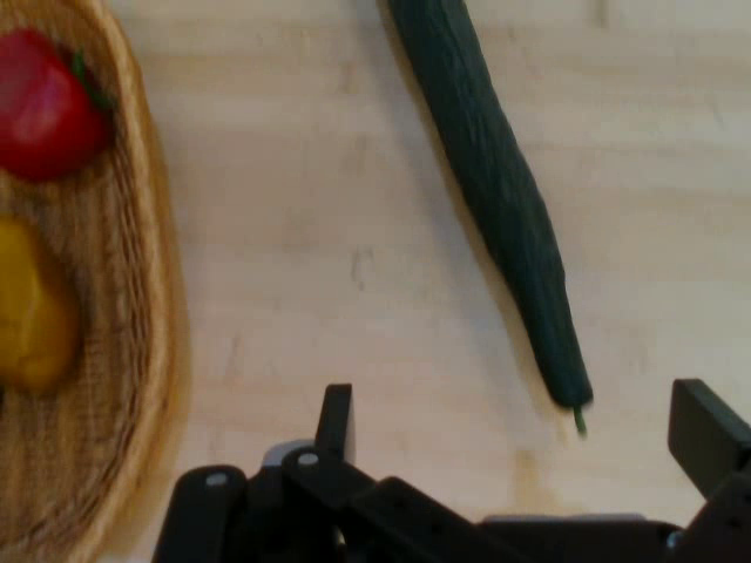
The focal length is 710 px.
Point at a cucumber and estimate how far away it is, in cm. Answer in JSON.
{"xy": [437, 32], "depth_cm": 38.9}
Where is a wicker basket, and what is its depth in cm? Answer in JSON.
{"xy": [76, 446], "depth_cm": 37.2}
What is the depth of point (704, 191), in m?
0.38
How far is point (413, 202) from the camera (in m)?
0.41
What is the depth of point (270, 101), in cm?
44.0
